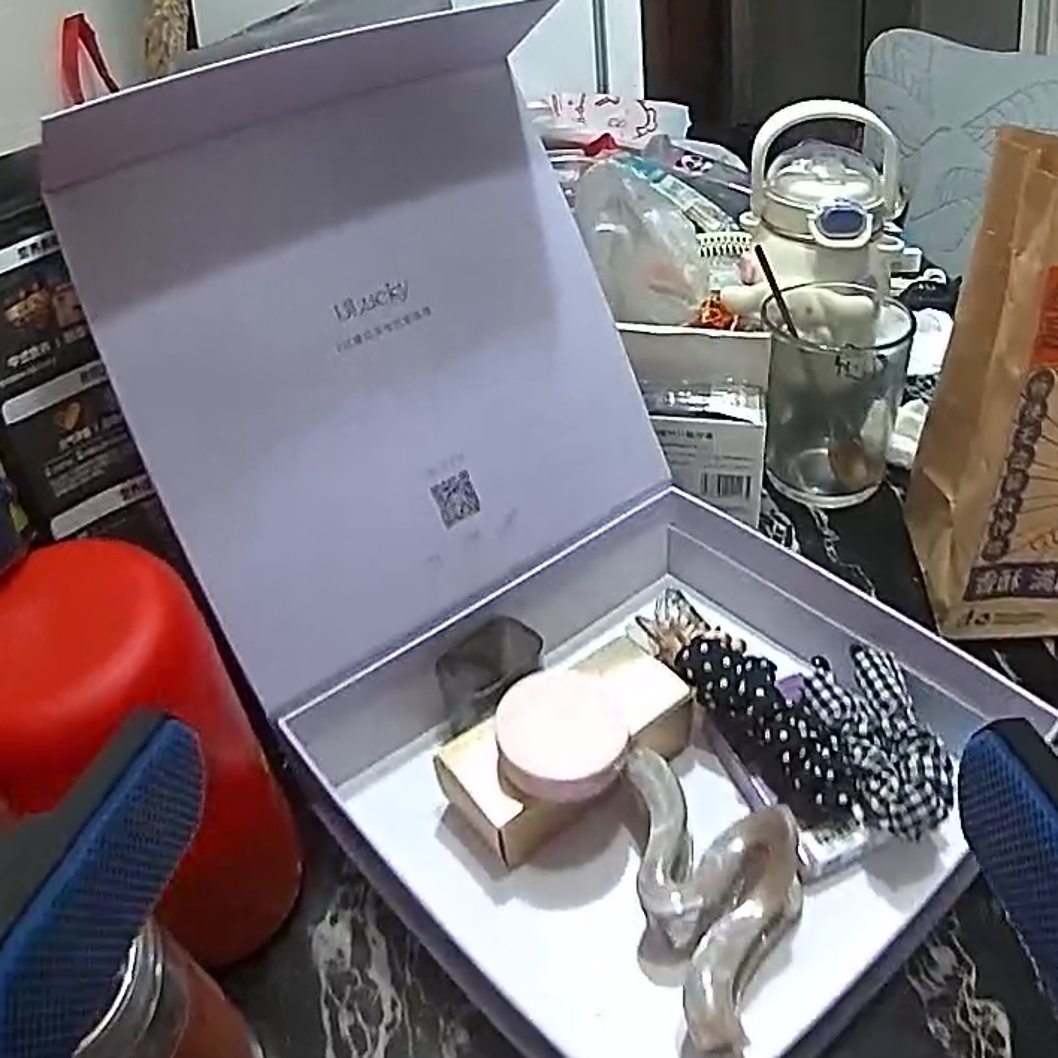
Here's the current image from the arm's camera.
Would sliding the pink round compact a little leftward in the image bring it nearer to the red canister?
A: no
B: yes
B
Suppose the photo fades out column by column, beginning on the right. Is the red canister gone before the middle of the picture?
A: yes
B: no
B
